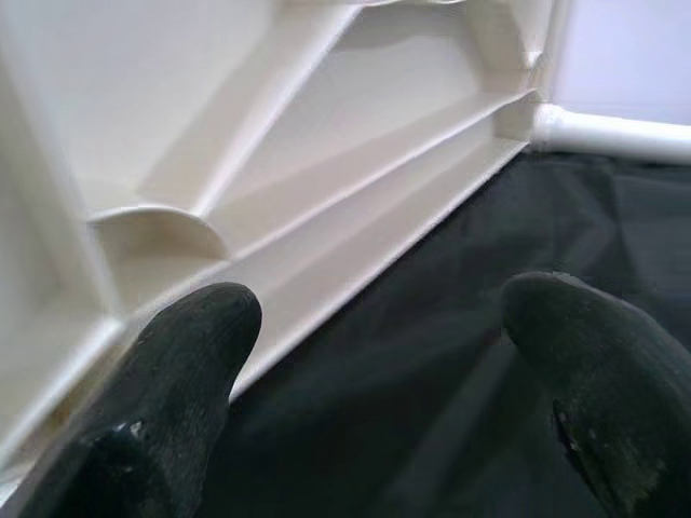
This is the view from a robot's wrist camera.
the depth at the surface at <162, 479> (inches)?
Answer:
Around 2.4 in
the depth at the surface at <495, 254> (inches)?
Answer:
Around 9.7 in
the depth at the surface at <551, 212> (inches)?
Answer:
Around 11.7 in
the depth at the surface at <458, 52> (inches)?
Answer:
Around 12.7 in
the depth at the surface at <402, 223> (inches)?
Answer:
Around 10.6 in
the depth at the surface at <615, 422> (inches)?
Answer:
Around 2.6 in
